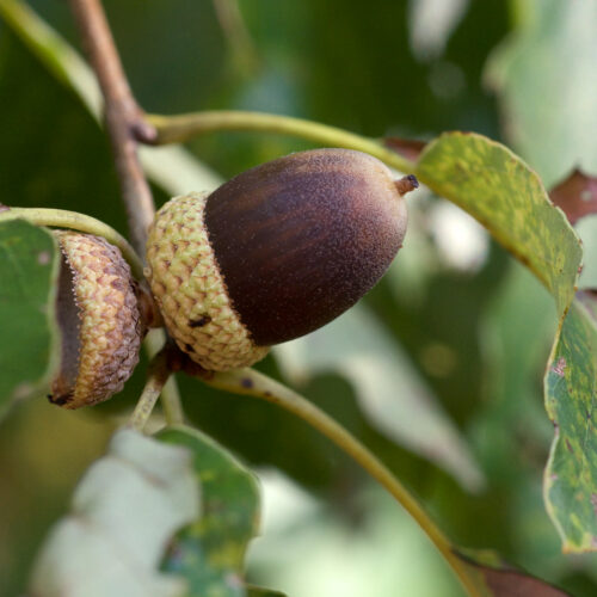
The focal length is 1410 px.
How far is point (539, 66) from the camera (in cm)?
15.5
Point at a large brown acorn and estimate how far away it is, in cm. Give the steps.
Location: (275, 252)
Endpoints: (162, 314), (413, 178)
Apparent size = √((413 - 162)² + (314 - 178)²) = 285 px
Actual size ≈ 2.2 cm
Distance = focal length × actual size / apparent size = 1410 × 2.2 / 285 = 10.9 cm
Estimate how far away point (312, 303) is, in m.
0.108
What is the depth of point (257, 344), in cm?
11.1
